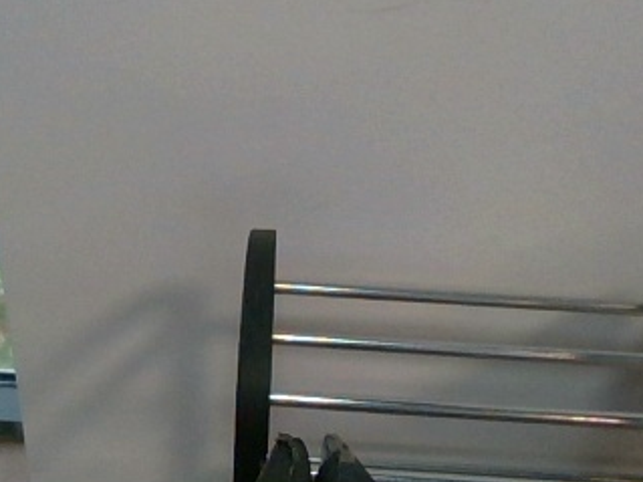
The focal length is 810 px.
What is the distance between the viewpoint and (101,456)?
2.131ft

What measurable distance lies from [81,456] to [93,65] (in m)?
0.337

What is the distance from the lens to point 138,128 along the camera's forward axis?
508 mm

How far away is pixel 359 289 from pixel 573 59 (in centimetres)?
18.8

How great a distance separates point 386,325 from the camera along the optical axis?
0.575m

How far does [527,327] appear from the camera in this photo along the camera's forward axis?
57.7 centimetres

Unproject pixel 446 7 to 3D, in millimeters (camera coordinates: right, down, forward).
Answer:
(70, -134, 479)

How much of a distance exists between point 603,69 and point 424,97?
0.106 m

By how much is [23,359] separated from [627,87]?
46.3 centimetres

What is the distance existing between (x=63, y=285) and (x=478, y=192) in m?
0.296

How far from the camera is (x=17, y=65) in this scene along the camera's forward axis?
0.484 metres

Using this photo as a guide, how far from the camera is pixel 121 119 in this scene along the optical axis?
19.86 inches

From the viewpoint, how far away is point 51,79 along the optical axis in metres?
0.490

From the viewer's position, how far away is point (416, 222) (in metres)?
0.542

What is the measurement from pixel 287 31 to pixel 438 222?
16.0 centimetres

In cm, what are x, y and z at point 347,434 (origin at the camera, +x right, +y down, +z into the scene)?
(2.0, 15.1, 62.4)

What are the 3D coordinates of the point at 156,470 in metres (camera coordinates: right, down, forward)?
(-0.138, 0.193, 0.654)

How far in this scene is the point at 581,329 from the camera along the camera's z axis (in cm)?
58.0
